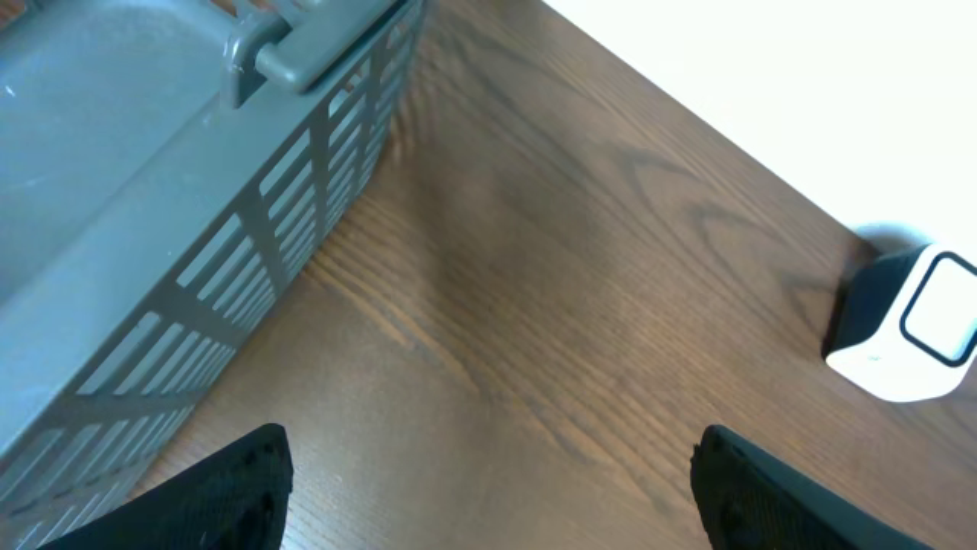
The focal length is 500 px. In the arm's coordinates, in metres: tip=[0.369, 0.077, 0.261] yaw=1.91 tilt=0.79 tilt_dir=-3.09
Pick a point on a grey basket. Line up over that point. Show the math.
Grey basket: pixel (216, 113)
Spot straight below the gripper: (378, 432)
Offset right in the image ≈ -0.056 m
Offset up in the image ≈ 0.062 m
Image right, in the arm's axes = (cos(yaw), sin(yaw)) = (cos(1.91), sin(1.91)) = (-0.333, 0.943)
Image up, in the arm's axes = (-sin(yaw), cos(yaw)) = (-0.943, -0.333)
Move = offset right * image right + offset up * image up = -0.056 * (-0.333, 0.943) + 0.062 * (-0.943, -0.333) = (-0.040, -0.073) m
Goal = tip + move = (0.369, 0.077) + (-0.040, -0.073) = (0.329, 0.004) m
Length of the move = sqrt((-0.040)^2 + (-0.073)^2) = 0.083 m
Lined up before the move (within 0.02 m)? 0.083 >= 0.02, so no
